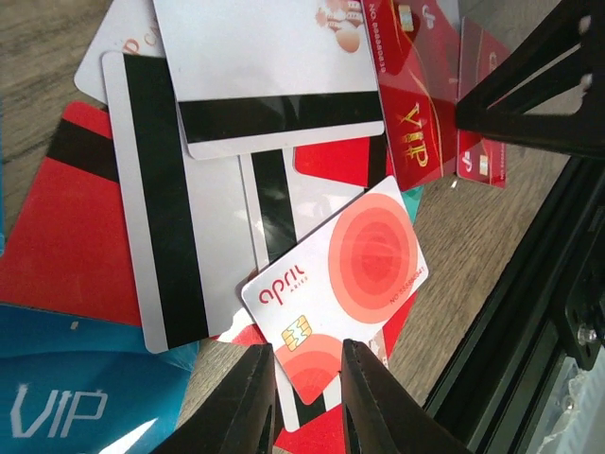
Operator: The red card near x=482, y=156 sideways from the fingers: how far? I need it in m. Leave out the unit. Use signs: + is left.
Robot: -0.098
Operator: Estimate the camera's range to the red card near x=482, y=156. I need it in m. Leave out the unit.
Robot: 0.207
Operator: Is the red card near x=482, y=156 higher or lower than the gripper's aim point in the wrist camera, and by what distance? I need it in m. Leave out the unit. Positive means up.
Robot: 0.022
